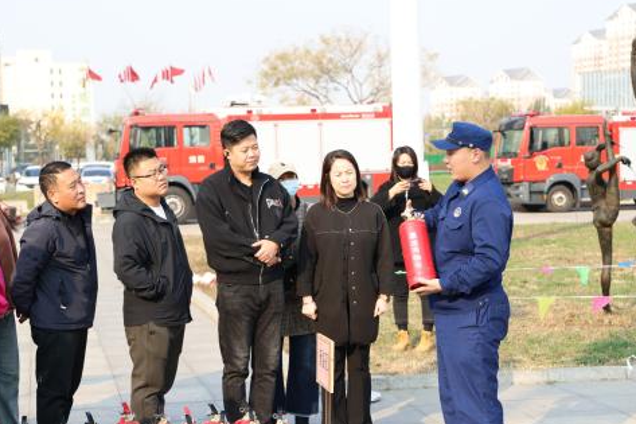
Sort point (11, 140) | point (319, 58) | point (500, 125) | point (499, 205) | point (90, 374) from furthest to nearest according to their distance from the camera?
point (11, 140) > point (319, 58) > point (500, 125) > point (90, 374) > point (499, 205)

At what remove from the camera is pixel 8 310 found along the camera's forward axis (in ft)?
20.3

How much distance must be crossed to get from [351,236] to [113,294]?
9535 millimetres

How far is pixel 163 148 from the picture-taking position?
92.7 feet

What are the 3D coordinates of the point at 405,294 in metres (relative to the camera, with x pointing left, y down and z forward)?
(-0.77, 0.72, 9.45)

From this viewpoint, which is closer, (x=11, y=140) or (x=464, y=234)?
(x=464, y=234)

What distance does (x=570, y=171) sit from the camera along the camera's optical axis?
29.8 metres

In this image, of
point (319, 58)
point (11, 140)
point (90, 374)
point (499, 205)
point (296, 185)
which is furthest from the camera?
point (11, 140)

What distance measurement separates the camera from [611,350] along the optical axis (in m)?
9.52

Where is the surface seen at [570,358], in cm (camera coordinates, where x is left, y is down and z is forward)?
(-217, 126, 920)

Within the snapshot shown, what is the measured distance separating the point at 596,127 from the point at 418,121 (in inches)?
697

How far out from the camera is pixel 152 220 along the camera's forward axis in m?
6.08

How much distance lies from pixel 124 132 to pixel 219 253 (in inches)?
881

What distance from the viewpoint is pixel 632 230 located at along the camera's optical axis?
22561mm

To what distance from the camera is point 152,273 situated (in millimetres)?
6012

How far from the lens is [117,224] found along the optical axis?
6050 millimetres

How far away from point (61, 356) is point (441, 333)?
84.6 inches

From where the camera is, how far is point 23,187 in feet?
180

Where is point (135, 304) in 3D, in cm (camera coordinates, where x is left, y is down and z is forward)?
(102, 52, 603)

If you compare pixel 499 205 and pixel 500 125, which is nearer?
pixel 499 205

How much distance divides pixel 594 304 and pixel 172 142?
2002 centimetres

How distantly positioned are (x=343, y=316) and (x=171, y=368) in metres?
1.05
